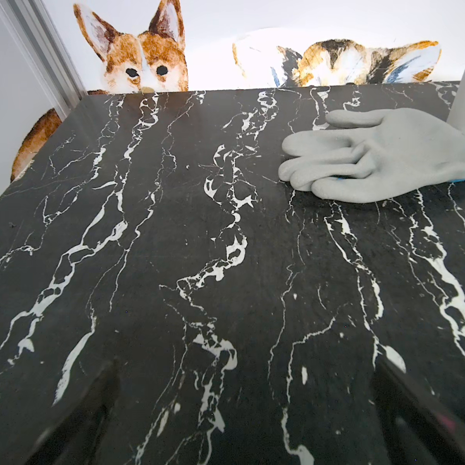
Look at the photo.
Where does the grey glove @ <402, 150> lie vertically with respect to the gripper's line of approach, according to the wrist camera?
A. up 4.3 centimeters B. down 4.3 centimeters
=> A.
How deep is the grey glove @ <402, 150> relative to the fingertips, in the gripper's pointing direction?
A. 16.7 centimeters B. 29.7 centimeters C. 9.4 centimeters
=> A.
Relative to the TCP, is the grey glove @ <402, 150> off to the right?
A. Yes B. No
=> A.
